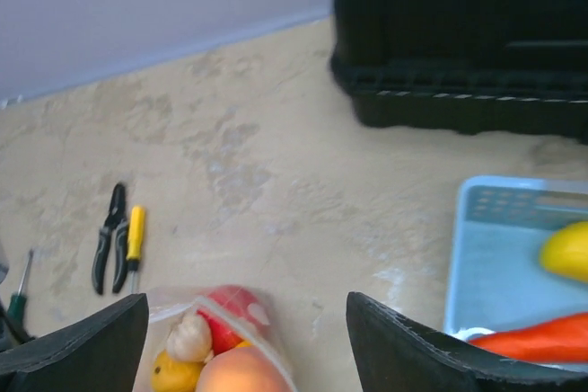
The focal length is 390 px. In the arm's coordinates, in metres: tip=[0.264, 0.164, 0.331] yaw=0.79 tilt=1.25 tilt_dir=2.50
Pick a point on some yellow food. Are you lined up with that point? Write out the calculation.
Yellow food: at (585, 253)
Going straight down, the gripper lands at: (356, 372)
Error right in the picture ≈ 0.216 m
Error up in the picture ≈ 0.083 m
Picture right, in the arm's axes = (cos(yaw), sin(yaw)) = (cos(0.79), sin(0.79)) = (0.704, 0.710)
Picture up, in the arm's axes = (-sin(yaw), cos(yaw)) = (-0.710, 0.704)
Move = error right × picture right + error up × picture up = 0.216 × (0.704, 0.710) + 0.083 × (-0.710, 0.704) = (0.093, 0.212) m
Target = tip + move = (0.264, 0.164) + (0.093, 0.212) = (0.357, 0.376) m
Distance to move = √(0.093² + 0.212²) = 0.232 m
Lined up (within 0.02 m)? 0.232 ≥ 0.02, so no
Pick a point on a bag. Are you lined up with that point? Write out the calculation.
Bag: at (222, 359)
Going straight down, the gripper lands at: (356, 372)
Error right in the picture ≈ -0.078 m
Error up in the picture ≈ 0.000 m
Picture right, in the arm's axes = (cos(yaw), sin(yaw)) = (cos(0.79), sin(0.79)) = (0.704, 0.710)
Picture up, in the arm's axes = (-sin(yaw), cos(yaw)) = (-0.710, 0.704)
Move = error right × picture right + error up × picture up = -0.078 × (0.704, 0.710) + 0.000 × (-0.710, 0.704) = (-0.055, -0.055) m
Target = tip + move = (0.264, 0.164) + (-0.055, -0.055) = (0.209, 0.109) m
Distance to move = √((-0.055)² + (-0.055)²) = 0.078 m
Lined up (within 0.02 m)? 0.078 ≥ 0.02, so no
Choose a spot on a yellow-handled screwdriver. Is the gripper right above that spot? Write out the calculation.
Yellow-handled screwdriver: at (134, 237)
Going straight down, the gripper lands at: (356, 372)
Error right in the picture ≈ -0.282 m
Error up in the picture ≈ 0.185 m
Picture right, in the arm's axes = (cos(yaw), sin(yaw)) = (cos(0.79), sin(0.79)) = (0.704, 0.710)
Picture up, in the arm's axes = (-sin(yaw), cos(yaw)) = (-0.710, 0.704)
Move = error right × picture right + error up × picture up = -0.282 × (0.704, 0.710) + 0.185 × (-0.710, 0.704) = (-0.330, -0.070) m
Target = tip + move = (0.264, 0.164) + (-0.330, -0.070) = (-0.066, 0.094) m
Distance to move = √((-0.330)² + (-0.070)²) = 0.337 m
Lined up (within 0.02 m)? 0.337 ≥ 0.02, so no
